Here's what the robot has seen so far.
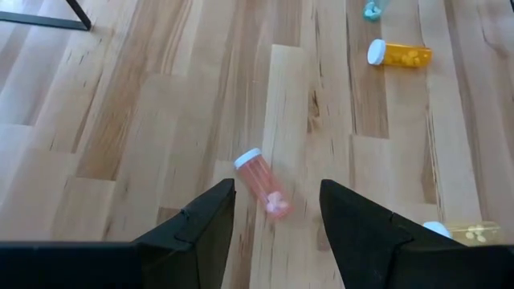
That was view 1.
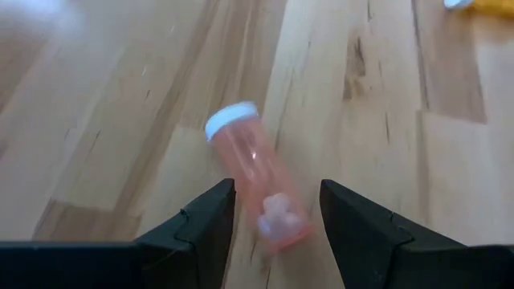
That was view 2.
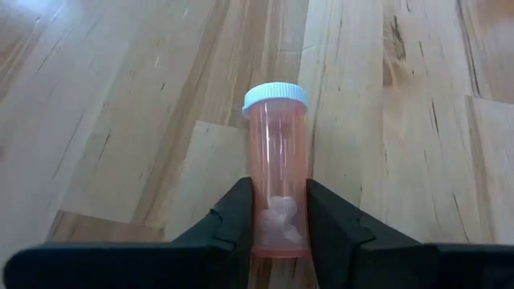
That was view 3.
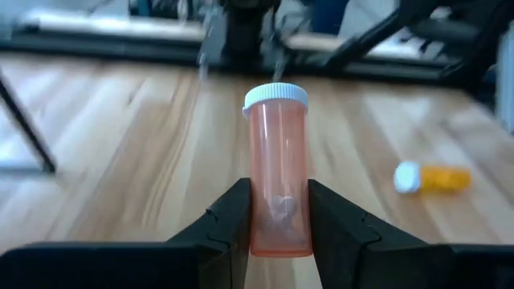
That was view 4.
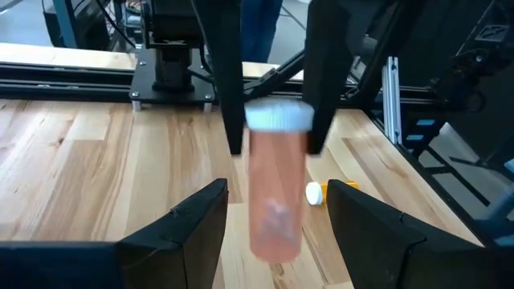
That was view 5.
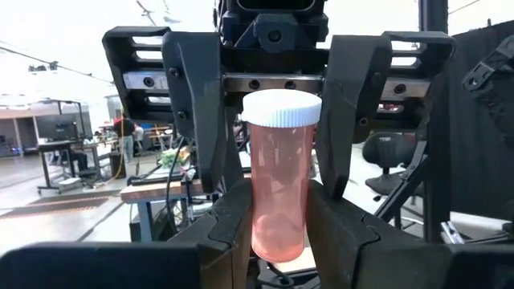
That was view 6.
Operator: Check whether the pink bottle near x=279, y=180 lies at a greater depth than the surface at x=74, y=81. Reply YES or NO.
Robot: NO.
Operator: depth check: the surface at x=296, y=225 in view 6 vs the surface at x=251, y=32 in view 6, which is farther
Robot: surface at x=251, y=32 in view 6
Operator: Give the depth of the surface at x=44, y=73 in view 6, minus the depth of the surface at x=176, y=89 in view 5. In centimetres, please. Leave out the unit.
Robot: 466.3
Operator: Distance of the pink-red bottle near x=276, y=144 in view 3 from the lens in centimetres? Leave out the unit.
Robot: 9.2
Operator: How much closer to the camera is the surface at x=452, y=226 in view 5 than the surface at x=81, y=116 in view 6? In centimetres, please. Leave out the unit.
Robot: 478.5
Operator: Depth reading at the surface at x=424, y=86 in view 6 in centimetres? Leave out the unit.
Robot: 15.2
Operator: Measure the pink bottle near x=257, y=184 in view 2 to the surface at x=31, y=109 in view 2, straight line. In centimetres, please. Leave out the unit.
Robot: 12.3
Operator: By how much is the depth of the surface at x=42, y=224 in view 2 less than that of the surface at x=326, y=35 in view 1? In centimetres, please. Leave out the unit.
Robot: 18.9
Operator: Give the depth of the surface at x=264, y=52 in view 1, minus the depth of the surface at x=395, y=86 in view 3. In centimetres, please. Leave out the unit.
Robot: 16.8
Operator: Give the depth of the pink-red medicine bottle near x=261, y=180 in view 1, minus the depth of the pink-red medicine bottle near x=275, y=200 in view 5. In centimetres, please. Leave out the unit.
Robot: 14.1
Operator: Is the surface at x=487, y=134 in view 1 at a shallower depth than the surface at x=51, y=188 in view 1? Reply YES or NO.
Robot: NO.
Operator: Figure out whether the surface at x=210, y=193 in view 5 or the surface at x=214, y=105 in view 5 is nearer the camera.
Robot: surface at x=210, y=193 in view 5
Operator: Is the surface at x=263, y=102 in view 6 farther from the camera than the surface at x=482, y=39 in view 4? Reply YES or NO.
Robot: NO.
